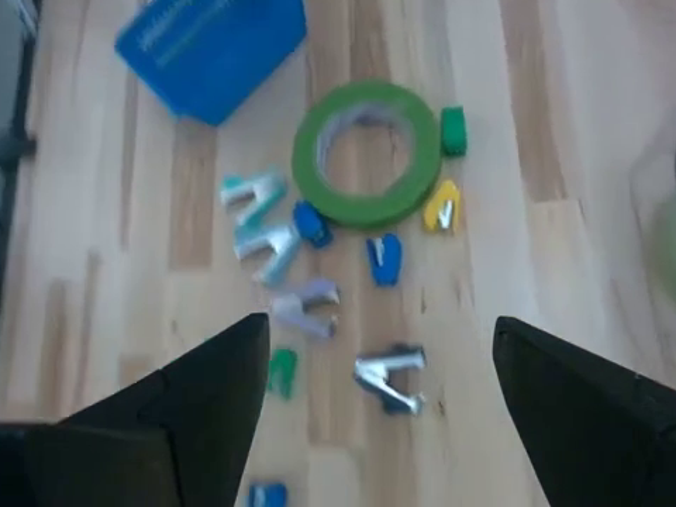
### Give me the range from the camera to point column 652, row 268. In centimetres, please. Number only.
31.3

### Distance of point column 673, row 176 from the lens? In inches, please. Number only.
12.7

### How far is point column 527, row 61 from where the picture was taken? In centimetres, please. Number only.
36.8

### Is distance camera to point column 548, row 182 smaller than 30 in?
yes

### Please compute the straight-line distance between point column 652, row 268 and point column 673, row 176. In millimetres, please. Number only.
69

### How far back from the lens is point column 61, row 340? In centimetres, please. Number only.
42.6

